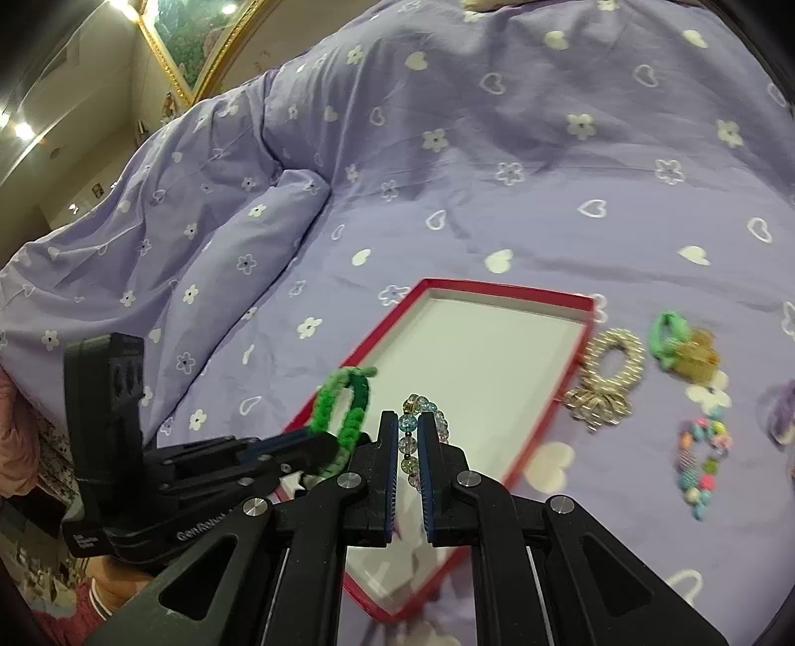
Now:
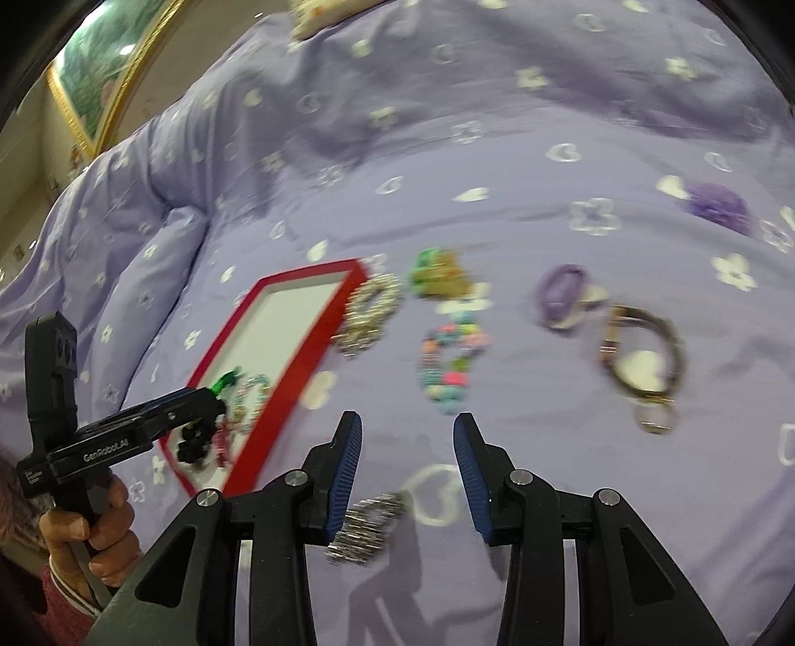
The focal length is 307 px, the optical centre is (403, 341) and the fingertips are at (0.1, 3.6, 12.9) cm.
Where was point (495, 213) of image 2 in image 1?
[718, 287]
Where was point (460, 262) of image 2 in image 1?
[713, 346]
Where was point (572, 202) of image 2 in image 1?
[785, 301]
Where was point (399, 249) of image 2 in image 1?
[619, 295]
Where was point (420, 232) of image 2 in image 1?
[643, 282]
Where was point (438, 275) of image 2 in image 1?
[699, 357]
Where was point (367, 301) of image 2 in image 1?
[602, 359]
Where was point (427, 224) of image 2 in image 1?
[651, 275]
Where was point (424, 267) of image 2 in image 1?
[681, 341]
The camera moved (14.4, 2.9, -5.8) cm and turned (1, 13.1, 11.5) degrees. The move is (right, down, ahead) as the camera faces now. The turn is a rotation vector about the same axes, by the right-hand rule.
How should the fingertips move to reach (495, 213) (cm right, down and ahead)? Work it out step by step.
In image 1: (718, 287)
Lens distortion: too large to triangulate
Depth by eye ≈ 28.3 cm
Right of the camera ≈ 9.3 cm
Down from the camera ≈ -13.0 cm
Offset = (right, down, depth) - fingertips = (9.3, -13.0, 28.3) - (0.1, 3.6, 12.9) = (9.2, -16.6, 15.4) cm
Would closing now pinch that exact spot? no
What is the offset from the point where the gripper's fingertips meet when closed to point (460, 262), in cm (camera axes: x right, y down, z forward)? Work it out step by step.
In image 1: (713, 346)
Lens distortion: too large to triangulate
Depth by eye ≈ 27.0 cm
Right of the camera ≈ 5.1 cm
Down from the camera ≈ -7.2 cm
Offset = (right, down, depth) - fingertips = (5.1, -7.2, 27.0) - (0.1, 3.6, 12.9) = (5.0, -10.8, 14.1) cm
Would closing now pinch that exact spot? no
